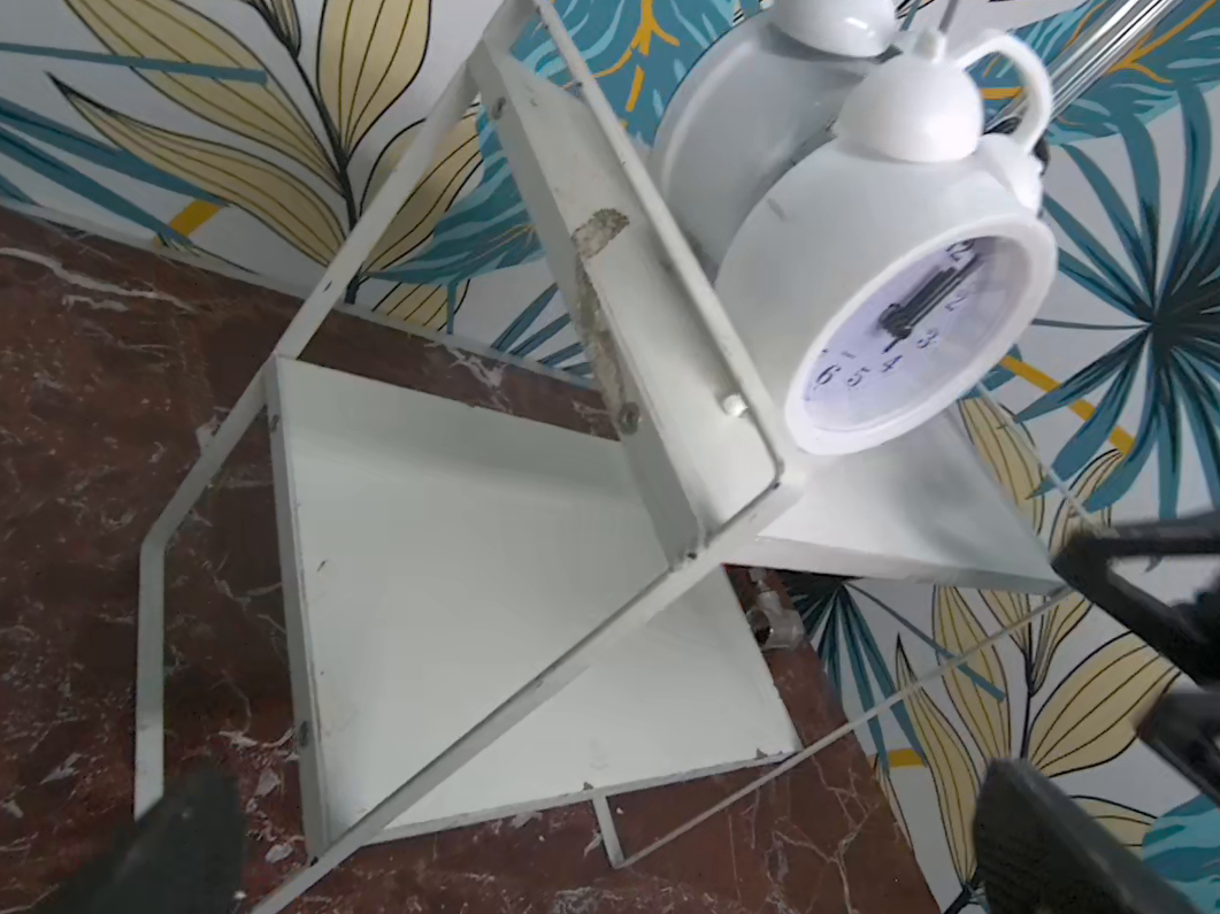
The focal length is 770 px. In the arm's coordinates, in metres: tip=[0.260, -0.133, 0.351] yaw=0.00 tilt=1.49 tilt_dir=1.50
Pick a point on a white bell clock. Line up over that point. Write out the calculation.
White bell clock: pixel (850, 201)
Going straight down, the gripper lands: below the picture
Gap right in the picture ≈ 0.036 m
Gap up in the picture ≈ 0.135 m
Picture right, in the arm's axes = (cos(yaw), sin(yaw)) = (cos(0.00), sin(0.00)) = (1.000, 0.000)
Picture up, in the arm's axes = (-sin(yaw), cos(yaw)) = (0.000, 1.000)
Move = gap right × picture right + gap up × picture up = 0.036 × (1.000, 0.000) + 0.135 × (0.000, 1.000) = (0.036, 0.135) m
Goal = tip + move = (0.260, -0.133) + (0.036, 0.135) = (0.296, 0.002) m
Distance to move = √(0.036² + 0.135²) = 0.140 m
Already lined up (within 0.02 m)? 0.140 ≥ 0.02, so no
